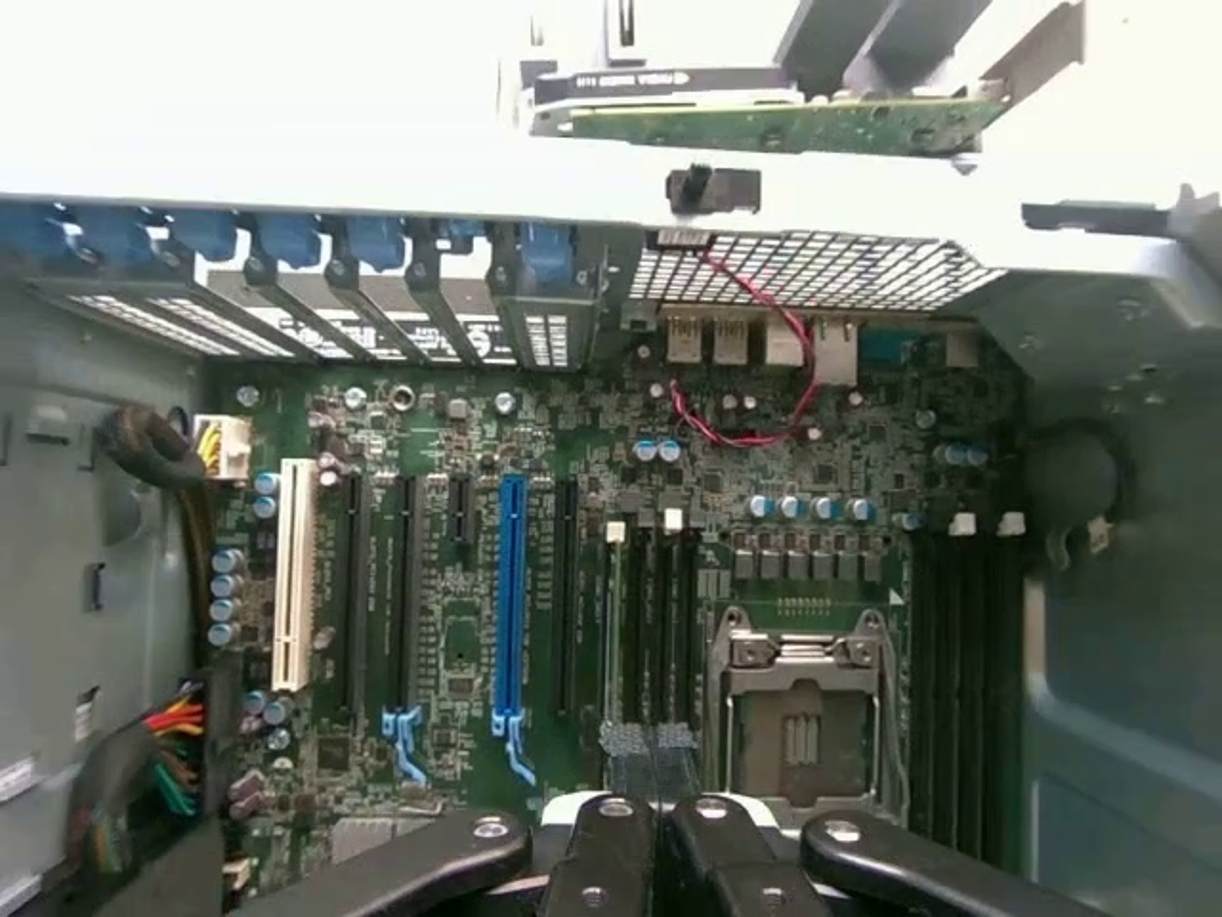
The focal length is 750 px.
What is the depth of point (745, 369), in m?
0.299
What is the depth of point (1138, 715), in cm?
24.5
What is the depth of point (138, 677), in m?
0.253
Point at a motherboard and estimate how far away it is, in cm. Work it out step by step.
Position in the image: (503, 587)
Opposite edges: (210, 631), (912, 568)
Span in the image = √((912 − 210)² + (631 − 568)²) = 705 px
Real span ≈ 27.5 cm
Distance = focal length × real span / span in the image = 750 × 27.5 / 705 = 29.3 cm
